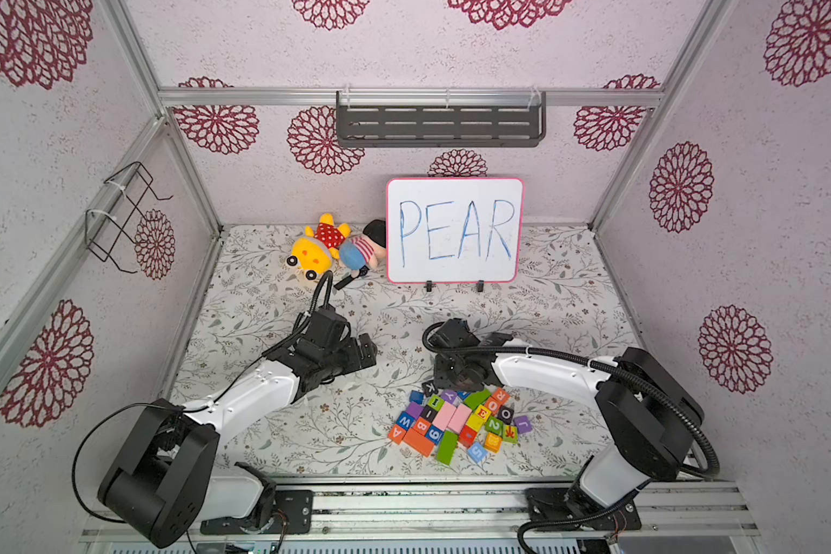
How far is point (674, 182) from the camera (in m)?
0.958
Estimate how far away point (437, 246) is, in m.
1.047
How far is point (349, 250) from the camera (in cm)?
108.4
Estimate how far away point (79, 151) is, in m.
0.731
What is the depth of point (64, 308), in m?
0.698
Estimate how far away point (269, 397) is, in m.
0.567
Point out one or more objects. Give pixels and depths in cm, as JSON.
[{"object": "orange A block", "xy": [396, 433], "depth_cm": 83.6}, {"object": "yellow E block", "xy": [476, 420], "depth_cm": 84.6}, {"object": "orange R block", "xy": [500, 396], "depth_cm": 88.7}, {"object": "blue W block", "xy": [404, 420], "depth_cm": 85.6}, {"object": "yellow plush toy", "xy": [313, 253], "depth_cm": 107.6}, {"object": "long orange block", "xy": [416, 440], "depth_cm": 83.4}]
